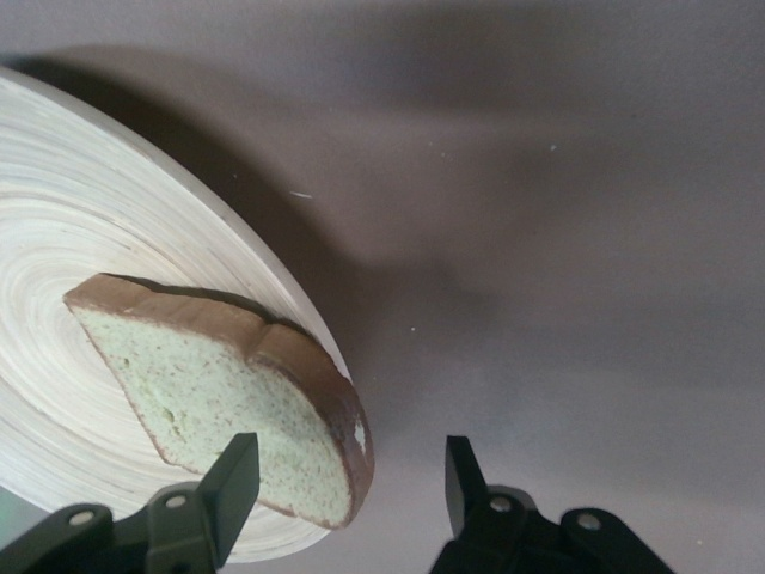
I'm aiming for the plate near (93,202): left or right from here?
Left.
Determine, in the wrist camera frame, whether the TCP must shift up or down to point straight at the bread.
Up.
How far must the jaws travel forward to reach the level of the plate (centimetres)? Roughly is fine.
Roughly 3 cm.
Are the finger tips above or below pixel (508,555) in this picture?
Above.
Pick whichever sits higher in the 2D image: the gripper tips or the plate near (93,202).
The plate near (93,202).
